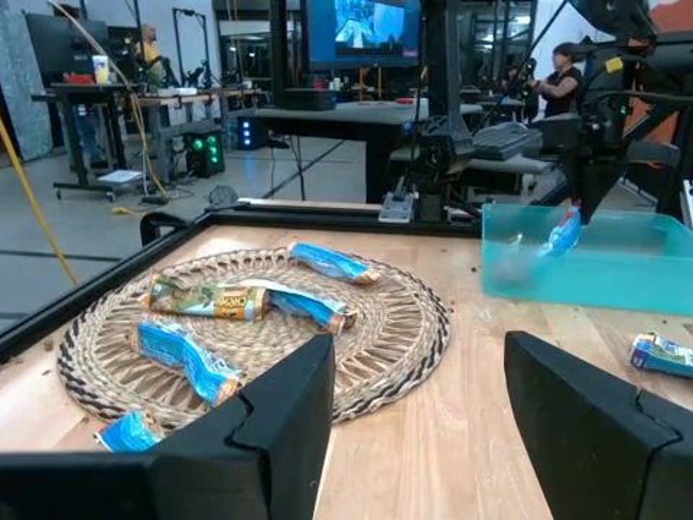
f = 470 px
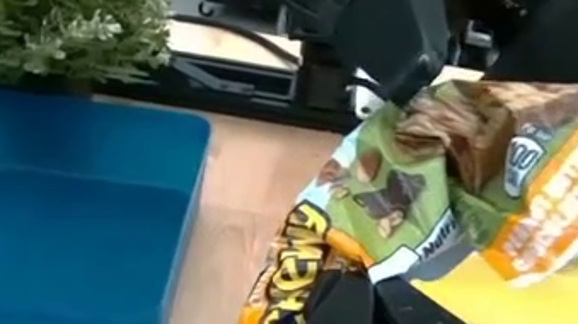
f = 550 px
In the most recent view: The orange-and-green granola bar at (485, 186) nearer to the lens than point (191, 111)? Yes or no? yes
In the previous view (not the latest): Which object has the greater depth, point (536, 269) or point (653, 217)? point (653, 217)
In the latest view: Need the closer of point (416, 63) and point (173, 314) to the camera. point (416, 63)
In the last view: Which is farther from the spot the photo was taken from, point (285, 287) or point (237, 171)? point (237, 171)
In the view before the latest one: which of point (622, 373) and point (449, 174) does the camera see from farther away point (449, 174)
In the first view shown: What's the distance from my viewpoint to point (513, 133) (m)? 1.194
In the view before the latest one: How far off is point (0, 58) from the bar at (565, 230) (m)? 6.137
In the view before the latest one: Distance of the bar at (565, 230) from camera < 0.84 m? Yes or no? yes
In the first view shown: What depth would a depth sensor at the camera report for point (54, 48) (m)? 3.772
